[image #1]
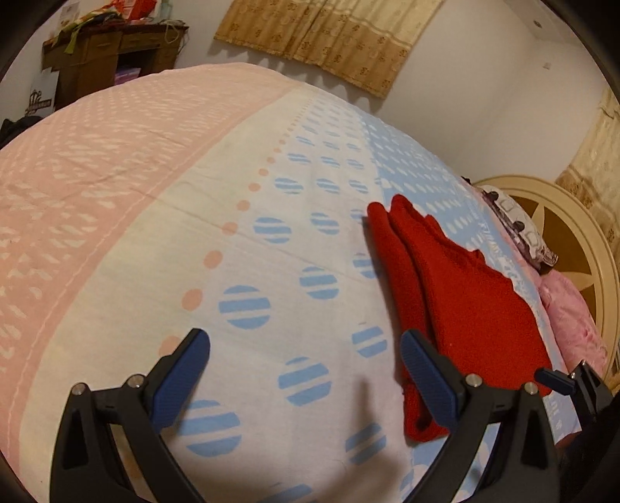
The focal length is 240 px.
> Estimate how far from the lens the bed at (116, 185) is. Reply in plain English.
Approximately 134 mm.
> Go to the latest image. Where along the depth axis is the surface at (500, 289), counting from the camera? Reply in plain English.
The camera is 299 mm from the surface at (500, 289).
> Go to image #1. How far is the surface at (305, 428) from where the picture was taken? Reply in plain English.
98 mm, roughly.
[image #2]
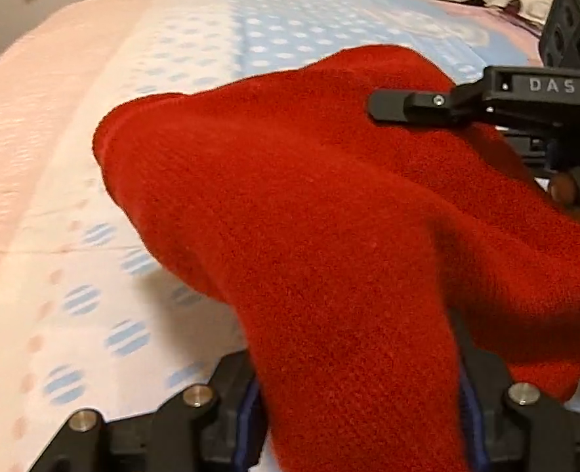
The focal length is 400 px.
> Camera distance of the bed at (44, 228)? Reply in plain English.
About 309 mm.
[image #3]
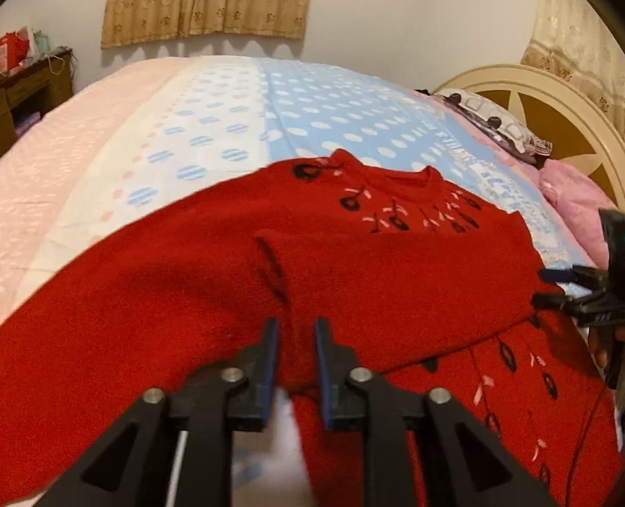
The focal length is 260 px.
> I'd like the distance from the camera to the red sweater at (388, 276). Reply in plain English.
Estimated at 165 mm.
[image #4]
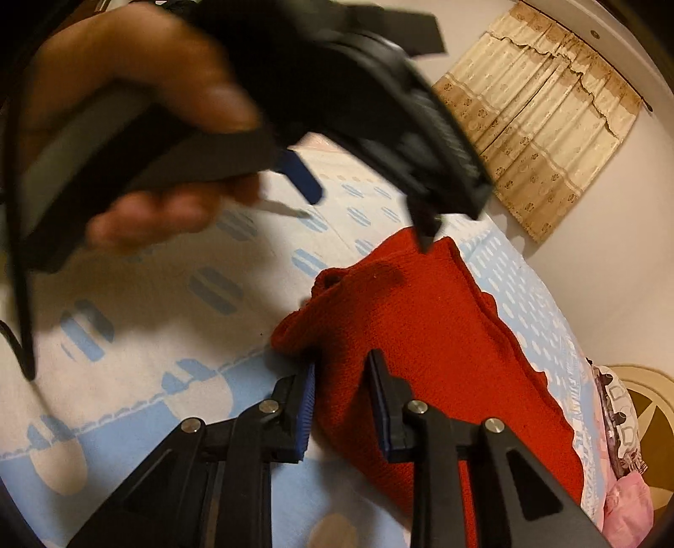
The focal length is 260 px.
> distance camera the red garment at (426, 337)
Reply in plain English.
I'd say 154 mm.
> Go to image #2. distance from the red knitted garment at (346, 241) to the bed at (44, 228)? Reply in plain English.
Approximately 315 mm.
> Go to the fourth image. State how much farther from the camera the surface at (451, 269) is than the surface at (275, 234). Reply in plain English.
81 mm more distance.
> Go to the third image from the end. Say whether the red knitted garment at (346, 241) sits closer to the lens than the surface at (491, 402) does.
No.
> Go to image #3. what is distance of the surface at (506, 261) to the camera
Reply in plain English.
Estimated at 219 mm.
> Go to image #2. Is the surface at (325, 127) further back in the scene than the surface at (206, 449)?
Yes.
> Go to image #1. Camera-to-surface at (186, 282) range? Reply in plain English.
It's roughly 121 mm from the lens.
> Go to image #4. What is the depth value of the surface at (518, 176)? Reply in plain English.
The surface at (518, 176) sits about 1378 mm away.
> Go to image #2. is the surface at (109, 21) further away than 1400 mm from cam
No.
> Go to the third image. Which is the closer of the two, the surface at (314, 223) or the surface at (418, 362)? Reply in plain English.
the surface at (418, 362)
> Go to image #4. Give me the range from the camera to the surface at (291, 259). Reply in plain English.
The surface at (291, 259) sits about 147 mm away.
